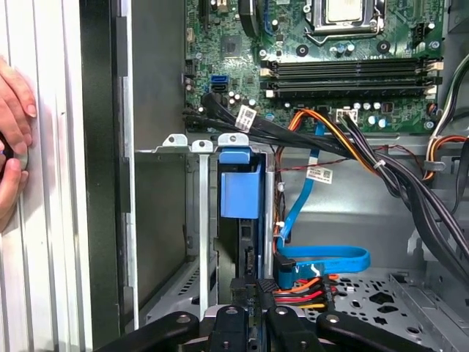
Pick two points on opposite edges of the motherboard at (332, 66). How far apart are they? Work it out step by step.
Actual span: about 23.8 cm
Edge pixels: (186, 66), (442, 66)
Span in pixels = 442 - 186 = 256 px
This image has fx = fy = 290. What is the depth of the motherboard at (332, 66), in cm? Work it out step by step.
Depth = focal length * actual span / span in pixels = 290 * 23.8 / 256 = 27.0 cm
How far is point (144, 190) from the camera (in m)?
0.218
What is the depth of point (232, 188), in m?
0.166
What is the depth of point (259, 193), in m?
0.167
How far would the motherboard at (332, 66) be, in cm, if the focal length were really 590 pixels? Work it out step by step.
Depth = focal length * actual span / span in pixels = 590 * 23.8 / 256 = 54.9 cm
